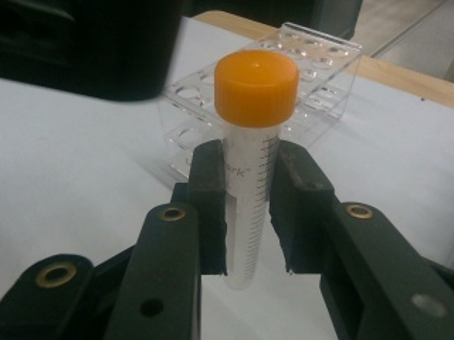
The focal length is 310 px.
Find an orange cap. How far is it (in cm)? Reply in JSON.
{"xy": [256, 74], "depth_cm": 6.4}
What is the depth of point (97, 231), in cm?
21.7
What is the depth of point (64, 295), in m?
0.05
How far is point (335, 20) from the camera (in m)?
1.59
